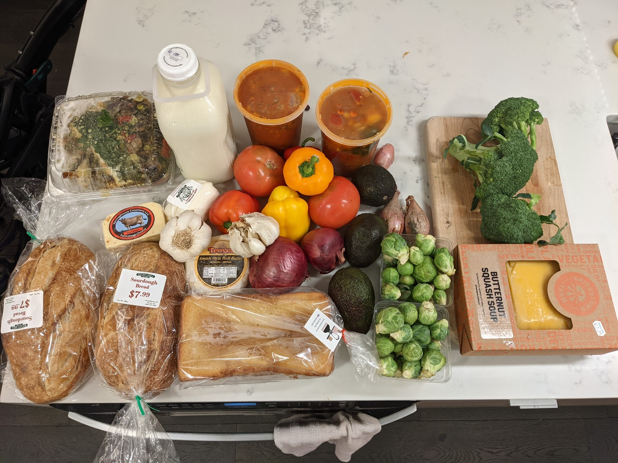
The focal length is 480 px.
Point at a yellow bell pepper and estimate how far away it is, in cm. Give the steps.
Position in the image: (288, 212)
Edge pixels: (275, 188), (302, 237)
Apparent size = sqrt((302 - 275)**2 + (237 - 188)**2) = 56 px
True size ~ 8.9 cm
Distance from the camera = focal length * true size / apparent size = 480 * 8.9 / 56 = 76.3 cm
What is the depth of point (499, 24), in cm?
97.4
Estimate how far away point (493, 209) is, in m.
0.742
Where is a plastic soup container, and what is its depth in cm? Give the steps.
Position in the image: (352, 123)
Edge pixels: (343, 176), (358, 79)
Apparent size = sqrt((358 - 343)**2 + (176 - 79)**2) = 98 px
True size ~ 15.3 cm
Distance from the camera = focal length * true size / apparent size = 480 * 15.3 / 98 = 74.9 cm
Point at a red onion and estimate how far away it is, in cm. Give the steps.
Position in the image: (279, 265)
Edge pixels: (249, 278), (304, 255)
Apparent size = sqrt((304 - 249)**2 + (278 - 255)**2) = 60 px
True size ~ 8.8 cm
Distance from the camera = focal length * true size / apparent size = 480 * 8.8 / 60 = 70.4 cm
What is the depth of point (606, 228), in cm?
82.7
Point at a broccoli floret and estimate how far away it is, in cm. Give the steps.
Position in the image: (509, 220)
Edge pixels: (481, 210), (542, 232)
Apparent size = sqrt((542 - 481)**2 + (232 - 210)**2) = 65 px
True size ~ 10.0 cm
Distance from the camera = focal length * true size / apparent size = 480 * 10.0 / 65 = 73.8 cm
